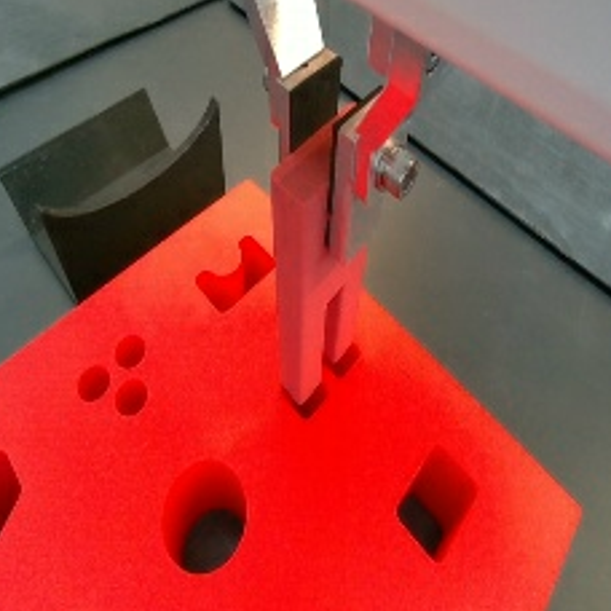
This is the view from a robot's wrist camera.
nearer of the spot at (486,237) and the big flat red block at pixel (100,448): the big flat red block at pixel (100,448)
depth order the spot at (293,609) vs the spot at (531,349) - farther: the spot at (531,349)
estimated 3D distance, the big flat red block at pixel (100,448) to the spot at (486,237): 29.3cm
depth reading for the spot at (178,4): 46.7cm
